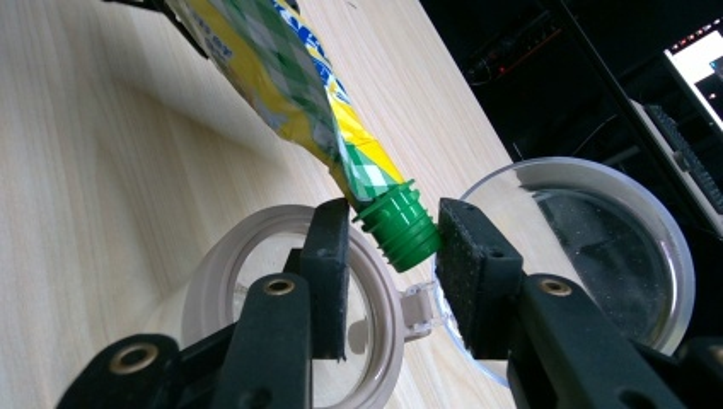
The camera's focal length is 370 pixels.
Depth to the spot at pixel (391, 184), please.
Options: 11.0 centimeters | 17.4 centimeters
11.0 centimeters
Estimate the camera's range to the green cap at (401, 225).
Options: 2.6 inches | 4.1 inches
4.1 inches
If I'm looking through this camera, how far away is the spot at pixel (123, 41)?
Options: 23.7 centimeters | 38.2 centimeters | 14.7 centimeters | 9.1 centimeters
23.7 centimeters
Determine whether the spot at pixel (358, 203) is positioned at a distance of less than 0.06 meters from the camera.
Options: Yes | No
No
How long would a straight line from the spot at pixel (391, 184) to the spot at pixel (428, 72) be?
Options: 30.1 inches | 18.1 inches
18.1 inches
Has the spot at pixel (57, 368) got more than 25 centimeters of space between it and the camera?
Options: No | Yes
No
